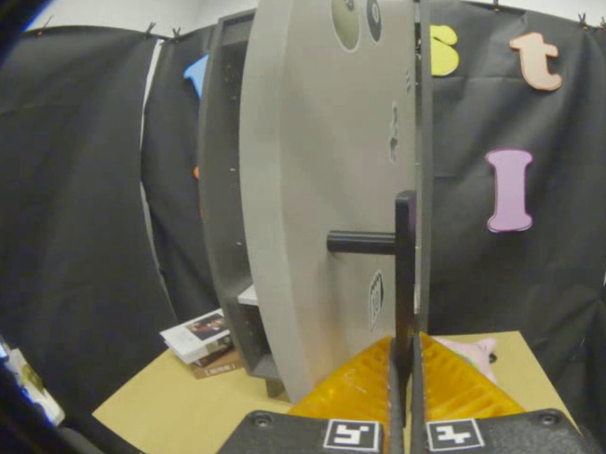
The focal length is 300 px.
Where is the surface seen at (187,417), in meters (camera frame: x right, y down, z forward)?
(-0.345, 0.523, 0.583)

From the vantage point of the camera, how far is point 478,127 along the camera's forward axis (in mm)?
775

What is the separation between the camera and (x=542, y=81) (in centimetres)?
65.4

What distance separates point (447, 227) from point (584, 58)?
0.916m

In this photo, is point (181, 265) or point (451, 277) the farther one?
point (181, 265)

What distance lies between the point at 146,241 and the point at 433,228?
3.680 ft

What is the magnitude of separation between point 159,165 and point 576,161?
1.566m

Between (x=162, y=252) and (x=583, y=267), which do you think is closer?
(x=583, y=267)

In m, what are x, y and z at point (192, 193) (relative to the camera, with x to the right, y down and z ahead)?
(-0.447, -0.148, 1.150)

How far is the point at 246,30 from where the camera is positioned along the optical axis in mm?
461

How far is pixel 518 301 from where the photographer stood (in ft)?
2.797

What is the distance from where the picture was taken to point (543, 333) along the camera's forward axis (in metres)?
0.841

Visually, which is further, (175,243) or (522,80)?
(175,243)

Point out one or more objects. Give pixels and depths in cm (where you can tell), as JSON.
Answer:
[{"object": "shoe cabinet", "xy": [224, 189], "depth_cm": 56.9}, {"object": "cabinet door", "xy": [318, 161]}]

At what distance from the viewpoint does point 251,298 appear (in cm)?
59.3

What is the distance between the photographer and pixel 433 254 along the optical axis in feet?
2.974

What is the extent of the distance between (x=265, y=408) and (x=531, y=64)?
1399mm

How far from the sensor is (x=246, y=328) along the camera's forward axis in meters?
0.619
